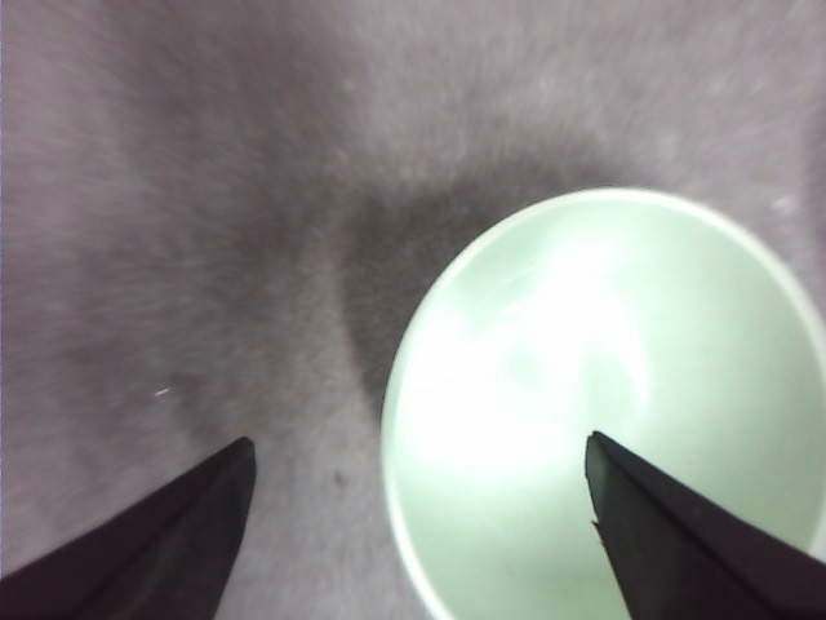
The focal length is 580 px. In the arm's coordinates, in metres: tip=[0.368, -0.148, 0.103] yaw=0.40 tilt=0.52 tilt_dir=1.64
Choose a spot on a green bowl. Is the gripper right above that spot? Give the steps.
Green bowl: pixel (624, 313)
Going straight down, the gripper lands at: (404, 439)
Error right in the image ~ 0.080 m
Error up in the image ~ 0.039 m
Image right, in the arm's axes = (cos(yaw), sin(yaw)) = (cos(0.40), sin(0.40)) = (0.921, 0.389)
Image up, in the arm's axes = (-sin(yaw), cos(yaw)) = (-0.389, 0.921)
Move = error right * image right + error up * image up = 0.080 * (0.921, 0.389) + 0.039 * (-0.389, 0.921) = (0.059, 0.067) m
New position = tip + move = (0.368, -0.148) + (0.059, 0.067) = (0.427, -0.081) m
Distance to move = sqrt(0.059**2 + 0.067**2) = 0.089 m
Lined up (within 0.02 m)? 0.089 >= 0.02, so no
